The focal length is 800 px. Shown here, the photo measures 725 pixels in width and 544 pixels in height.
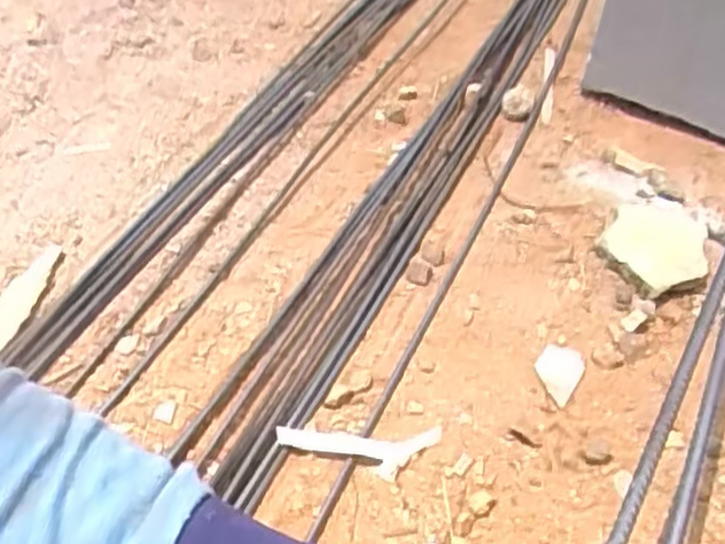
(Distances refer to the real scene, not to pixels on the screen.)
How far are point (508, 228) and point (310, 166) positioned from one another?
0.24 m

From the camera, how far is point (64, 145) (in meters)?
0.92

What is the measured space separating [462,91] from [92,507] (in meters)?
0.88

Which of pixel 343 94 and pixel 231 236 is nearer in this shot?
pixel 231 236

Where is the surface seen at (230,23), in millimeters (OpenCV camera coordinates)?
(-187, -350, 1121)

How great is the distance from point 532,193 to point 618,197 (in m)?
0.10

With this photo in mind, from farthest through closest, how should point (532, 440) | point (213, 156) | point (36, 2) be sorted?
point (36, 2) > point (213, 156) > point (532, 440)

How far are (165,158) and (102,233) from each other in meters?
0.12

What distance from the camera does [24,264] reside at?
0.81 m

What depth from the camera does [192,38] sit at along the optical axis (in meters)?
1.09

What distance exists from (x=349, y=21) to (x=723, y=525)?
2.571 ft

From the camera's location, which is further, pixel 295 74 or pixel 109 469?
pixel 295 74

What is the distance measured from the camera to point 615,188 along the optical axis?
3.133 feet

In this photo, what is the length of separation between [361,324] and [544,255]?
9.06 inches

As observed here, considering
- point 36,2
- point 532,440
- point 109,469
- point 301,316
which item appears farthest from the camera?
point 36,2

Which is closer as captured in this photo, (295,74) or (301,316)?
(301,316)

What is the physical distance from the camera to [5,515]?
24.0 centimetres

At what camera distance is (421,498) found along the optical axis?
678 mm

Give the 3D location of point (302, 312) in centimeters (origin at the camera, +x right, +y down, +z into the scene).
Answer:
(-6.2, 4.2, 81.4)

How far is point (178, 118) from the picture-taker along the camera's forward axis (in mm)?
960

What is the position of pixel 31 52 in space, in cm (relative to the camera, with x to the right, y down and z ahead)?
(-41.9, -27.8, 100.3)

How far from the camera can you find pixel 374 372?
76.5 cm

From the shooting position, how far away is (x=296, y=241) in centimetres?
87.4
